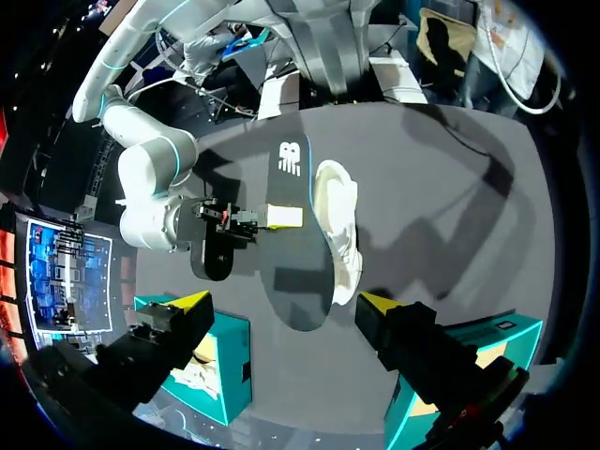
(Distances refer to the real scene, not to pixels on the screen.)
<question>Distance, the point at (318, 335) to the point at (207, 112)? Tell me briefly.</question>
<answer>It's about 215.6 cm.</answer>
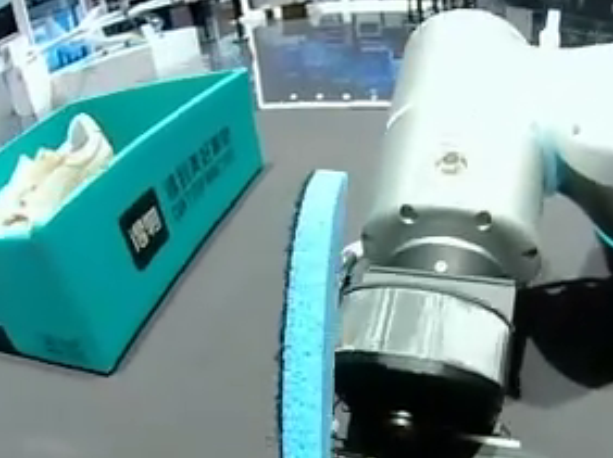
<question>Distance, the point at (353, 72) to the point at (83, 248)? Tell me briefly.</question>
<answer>It's about 378.9 cm.</answer>
